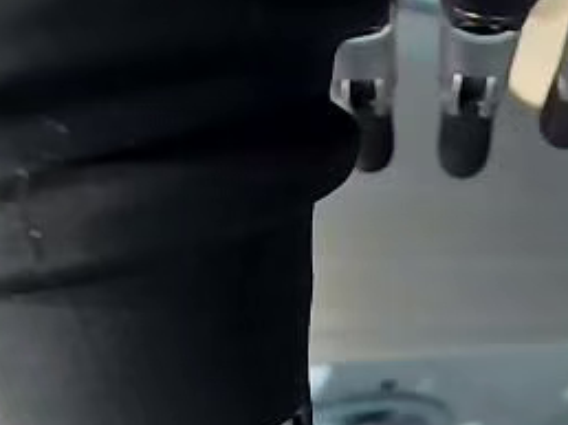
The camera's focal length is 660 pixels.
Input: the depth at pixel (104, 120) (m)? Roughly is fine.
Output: Approximately 0.06 m.
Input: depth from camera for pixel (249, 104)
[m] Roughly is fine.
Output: Depth: 0.06 m.
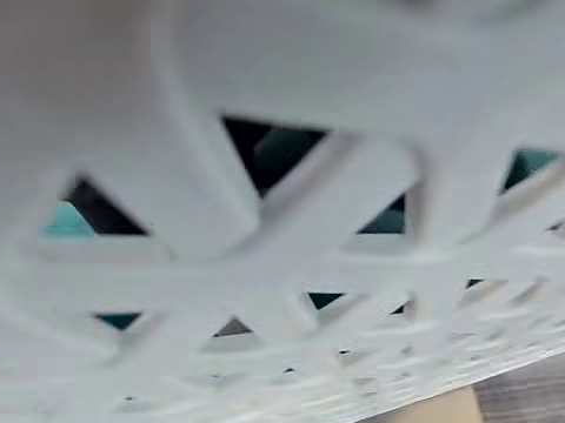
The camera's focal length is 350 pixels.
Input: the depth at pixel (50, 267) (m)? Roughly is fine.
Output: Approximately 0.04 m.
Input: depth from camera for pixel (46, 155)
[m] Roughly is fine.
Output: Depth: 0.04 m.
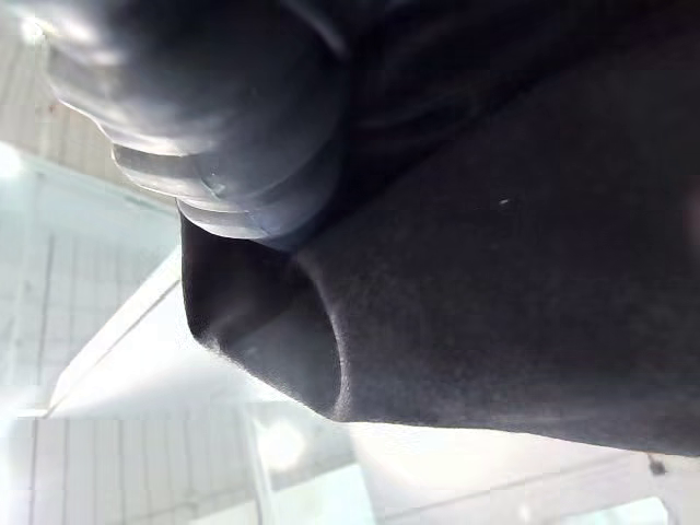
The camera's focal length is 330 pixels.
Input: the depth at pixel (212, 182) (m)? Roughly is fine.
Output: Approximately 0.06 m.
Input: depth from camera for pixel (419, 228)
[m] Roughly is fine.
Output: Depth: 0.07 m.
